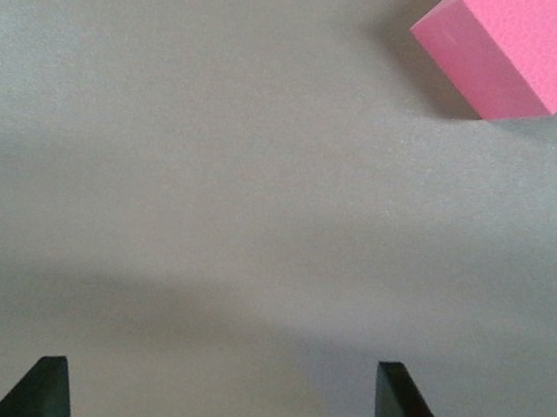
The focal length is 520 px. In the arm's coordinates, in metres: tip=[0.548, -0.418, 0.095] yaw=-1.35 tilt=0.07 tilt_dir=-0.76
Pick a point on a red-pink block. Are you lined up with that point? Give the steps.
Red-pink block: at (556, 7)
Going straight down, the gripper lands at: (225, 303)
Offset right in the picture ≈ 0.127 m
Offset up in the picture ≈ 0.127 m
Picture right, in the arm's axes = (cos(yaw), sin(yaw)) = (cos(-1.35), sin(-1.35)) = (0.219, -0.976)
Picture up, in the arm's axes = (-sin(yaw), cos(yaw)) = (0.976, 0.219)
Move = offset right * picture right + offset up * picture up = 0.127 * (0.219, -0.976) + 0.127 * (0.976, 0.219) = (0.152, -0.096) m
Target = tip + move = (0.548, -0.418) + (0.152, -0.096) = (0.700, -0.514) m
Length of the move = sqrt(0.152^2 + (-0.096)^2) = 0.180 m
Lined up (within 0.02 m)? 0.180 >= 0.02, so no
